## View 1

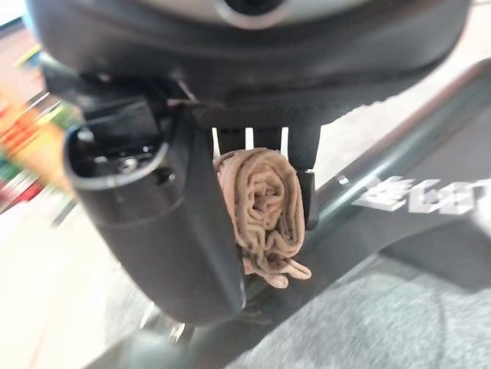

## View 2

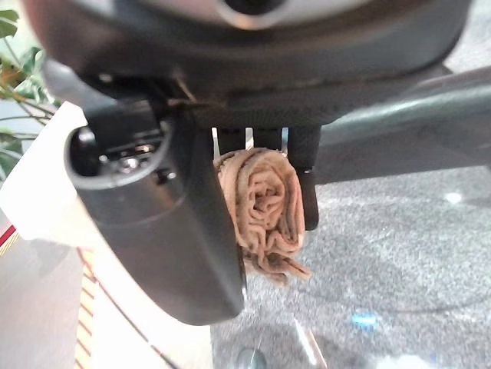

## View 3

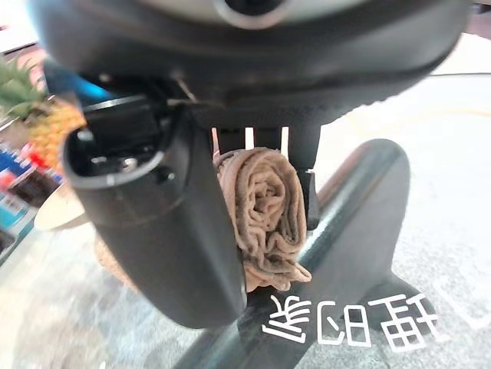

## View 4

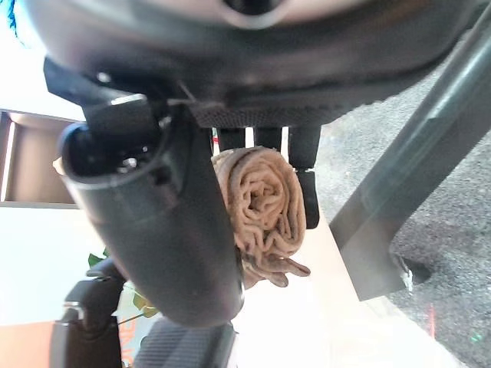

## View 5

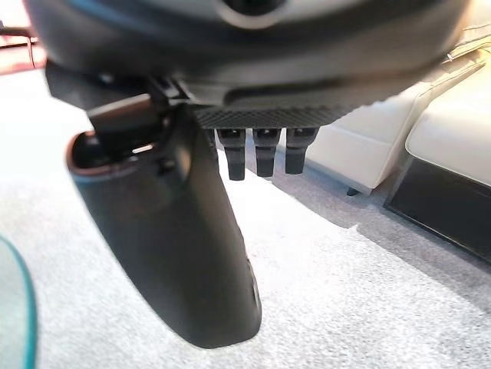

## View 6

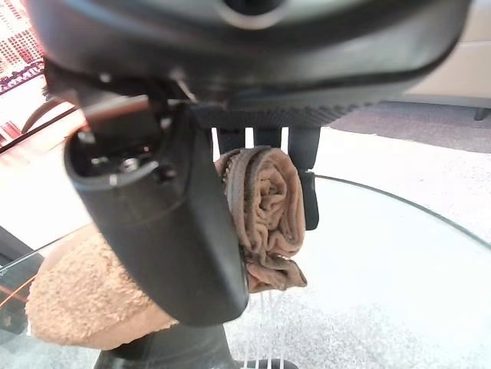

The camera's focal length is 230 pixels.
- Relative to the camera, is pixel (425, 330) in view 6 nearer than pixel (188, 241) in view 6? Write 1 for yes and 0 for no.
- 0
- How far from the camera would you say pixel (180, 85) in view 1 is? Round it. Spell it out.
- six centimetres
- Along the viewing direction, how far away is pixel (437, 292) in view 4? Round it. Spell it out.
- fifty-two centimetres
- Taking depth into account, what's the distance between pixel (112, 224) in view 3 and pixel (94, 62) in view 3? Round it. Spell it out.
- four centimetres
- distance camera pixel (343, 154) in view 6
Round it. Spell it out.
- seventy-seven centimetres
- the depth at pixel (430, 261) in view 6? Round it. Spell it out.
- forty-five centimetres
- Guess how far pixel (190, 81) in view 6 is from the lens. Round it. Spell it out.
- five centimetres
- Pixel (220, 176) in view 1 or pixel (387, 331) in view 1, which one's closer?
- pixel (220, 176) in view 1
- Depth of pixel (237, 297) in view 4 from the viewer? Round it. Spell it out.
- ten centimetres
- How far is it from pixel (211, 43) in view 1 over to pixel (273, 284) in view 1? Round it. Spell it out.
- ten centimetres
